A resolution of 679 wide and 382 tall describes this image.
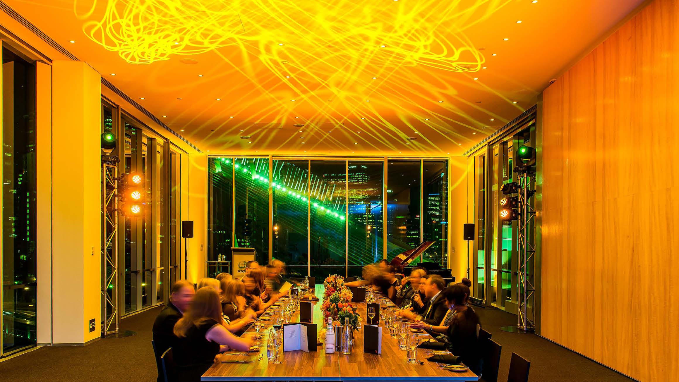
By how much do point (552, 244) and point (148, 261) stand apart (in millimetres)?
8610

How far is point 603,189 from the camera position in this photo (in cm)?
684

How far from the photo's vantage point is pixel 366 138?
1361cm

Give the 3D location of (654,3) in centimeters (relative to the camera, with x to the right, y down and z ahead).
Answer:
(322, -192, 558)

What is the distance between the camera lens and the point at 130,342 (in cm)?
822

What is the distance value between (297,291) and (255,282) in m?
1.09

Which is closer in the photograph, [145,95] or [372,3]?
[372,3]

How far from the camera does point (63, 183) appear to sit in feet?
25.5

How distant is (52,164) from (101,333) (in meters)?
2.81

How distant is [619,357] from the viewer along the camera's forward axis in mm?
6379

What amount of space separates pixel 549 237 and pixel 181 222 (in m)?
9.24

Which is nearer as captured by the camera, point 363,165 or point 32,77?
point 32,77

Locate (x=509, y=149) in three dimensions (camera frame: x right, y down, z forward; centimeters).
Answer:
(389, -95, 1245)

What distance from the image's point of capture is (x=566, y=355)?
7508mm

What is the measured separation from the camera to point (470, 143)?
1423 centimetres

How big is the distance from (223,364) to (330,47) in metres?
4.43

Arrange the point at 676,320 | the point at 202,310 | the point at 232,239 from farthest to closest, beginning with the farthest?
the point at 232,239
the point at 676,320
the point at 202,310

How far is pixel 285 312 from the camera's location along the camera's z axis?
19.4 ft

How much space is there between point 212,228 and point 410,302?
32.4ft

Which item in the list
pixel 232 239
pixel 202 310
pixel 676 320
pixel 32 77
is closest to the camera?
pixel 202 310

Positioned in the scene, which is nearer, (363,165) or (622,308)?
(622,308)

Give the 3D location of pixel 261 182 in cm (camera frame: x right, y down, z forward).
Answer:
(-240, -25, 1675)

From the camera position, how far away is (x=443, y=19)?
6.08 m
